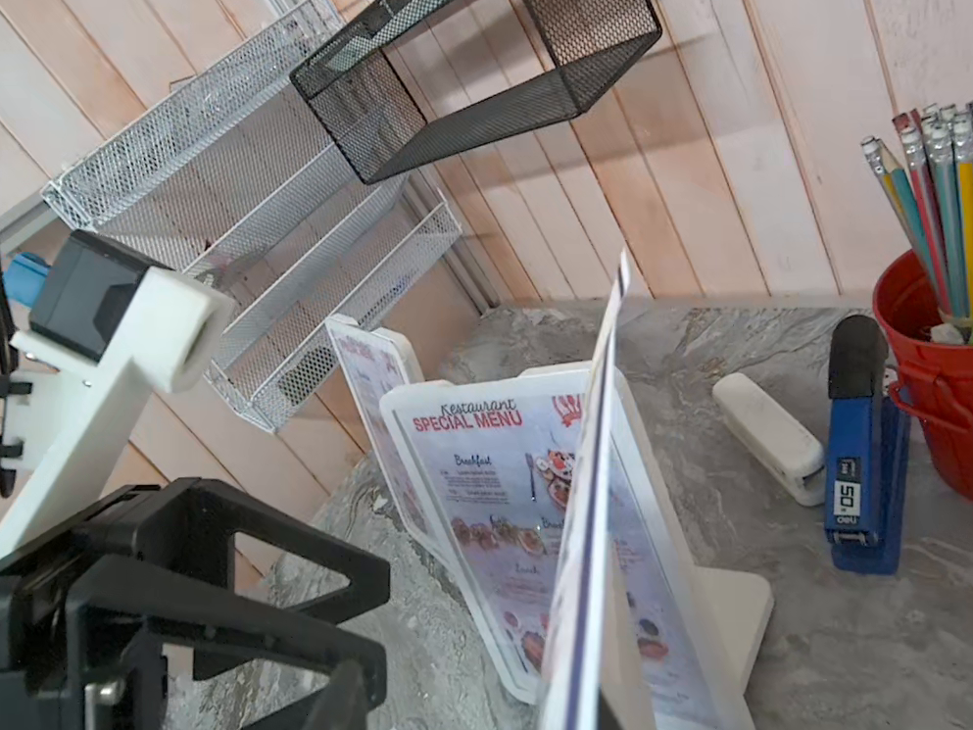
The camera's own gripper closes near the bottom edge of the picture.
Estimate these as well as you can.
### I'm aiming for the blue stapler at (x=858, y=454): left or right from here?
right

